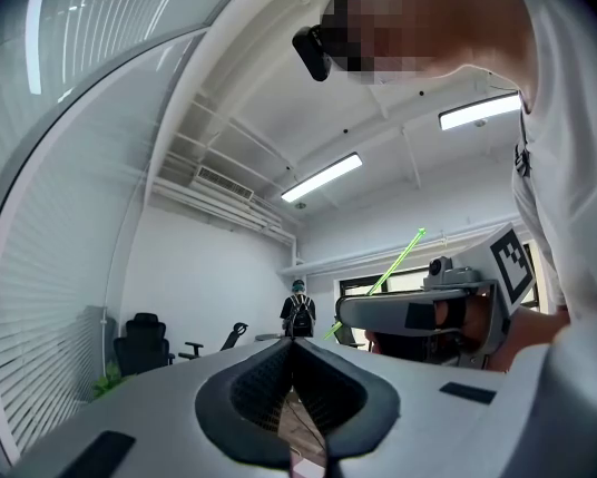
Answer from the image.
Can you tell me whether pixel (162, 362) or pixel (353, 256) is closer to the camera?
pixel (162, 362)
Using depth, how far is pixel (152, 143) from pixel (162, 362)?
1.83 meters
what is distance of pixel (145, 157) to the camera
0.92 meters
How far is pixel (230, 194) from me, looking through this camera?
2.41 meters
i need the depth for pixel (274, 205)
3.42 meters
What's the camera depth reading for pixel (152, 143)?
0.91 meters
